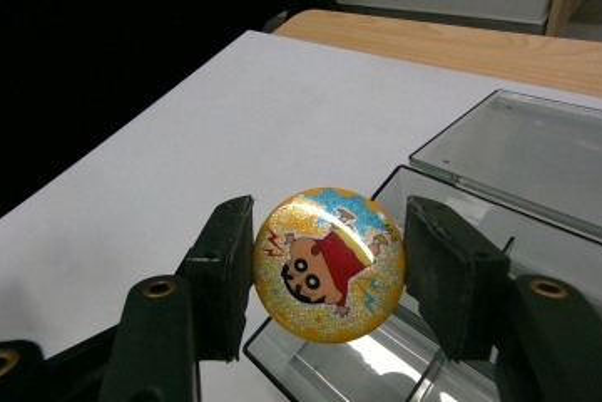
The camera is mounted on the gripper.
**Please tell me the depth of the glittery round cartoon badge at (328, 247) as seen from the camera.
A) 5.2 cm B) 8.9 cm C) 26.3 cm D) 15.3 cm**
B) 8.9 cm

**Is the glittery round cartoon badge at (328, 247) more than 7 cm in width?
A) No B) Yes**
A) No

